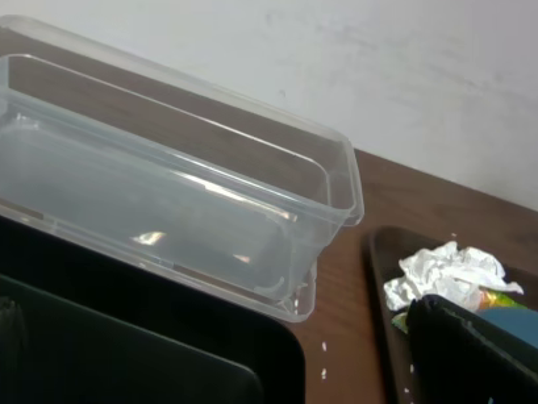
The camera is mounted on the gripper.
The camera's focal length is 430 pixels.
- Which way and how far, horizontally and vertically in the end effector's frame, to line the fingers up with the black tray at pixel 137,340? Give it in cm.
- 4.8 centimeters left and 14.4 centimeters down
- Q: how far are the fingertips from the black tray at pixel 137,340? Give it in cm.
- 19.5 centimeters
